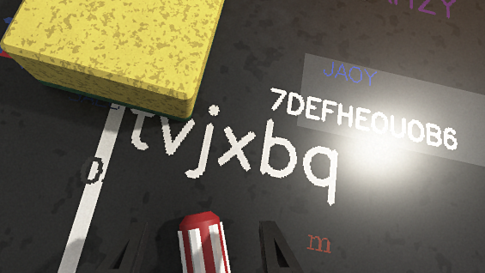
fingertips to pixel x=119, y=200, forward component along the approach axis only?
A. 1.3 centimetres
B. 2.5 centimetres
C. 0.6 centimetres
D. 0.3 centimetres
B
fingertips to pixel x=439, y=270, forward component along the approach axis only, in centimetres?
1.7 centimetres
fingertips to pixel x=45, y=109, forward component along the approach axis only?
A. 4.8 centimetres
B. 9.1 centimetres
A
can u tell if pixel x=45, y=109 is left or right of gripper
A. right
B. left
B
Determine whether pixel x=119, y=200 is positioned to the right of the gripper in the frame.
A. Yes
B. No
B
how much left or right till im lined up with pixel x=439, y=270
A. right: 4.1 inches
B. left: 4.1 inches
A
